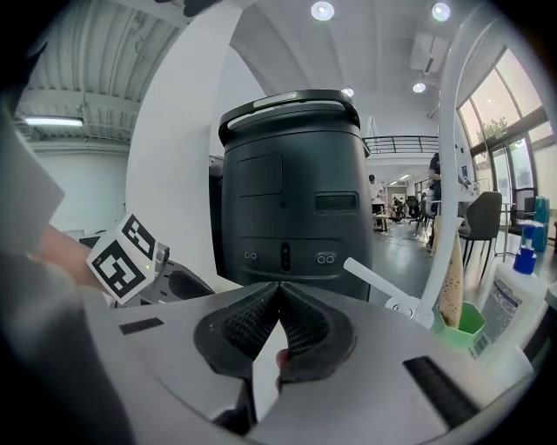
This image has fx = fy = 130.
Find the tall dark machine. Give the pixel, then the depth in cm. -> 291,182, 36.4 cm
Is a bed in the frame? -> No
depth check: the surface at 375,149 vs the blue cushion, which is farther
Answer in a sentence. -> I don't see a blue cushion.
